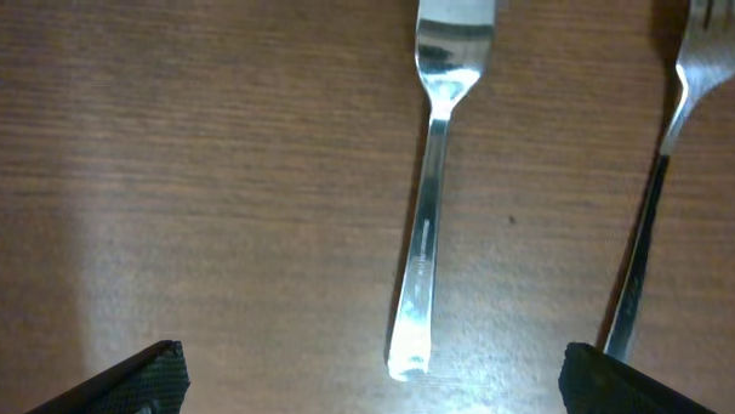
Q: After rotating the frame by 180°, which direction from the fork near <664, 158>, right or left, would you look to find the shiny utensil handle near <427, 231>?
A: Right.
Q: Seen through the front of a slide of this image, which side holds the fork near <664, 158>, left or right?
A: Right.
